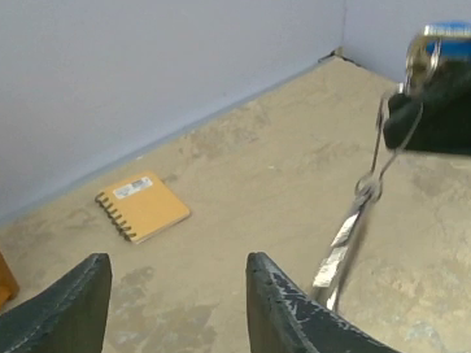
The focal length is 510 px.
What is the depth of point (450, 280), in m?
0.52
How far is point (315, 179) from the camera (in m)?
0.65
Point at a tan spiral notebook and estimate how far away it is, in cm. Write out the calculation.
Pixel: (139, 204)
Edge pixels: (115, 225), (167, 186)
Apparent size = √((167 − 115)² + (225 − 186)²) = 65 px
Physical size ≈ 8.5 cm
Depth = focal length × physical size / apparent size = 510 × 8.5 / 65 = 66.7 cm
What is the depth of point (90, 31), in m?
0.63
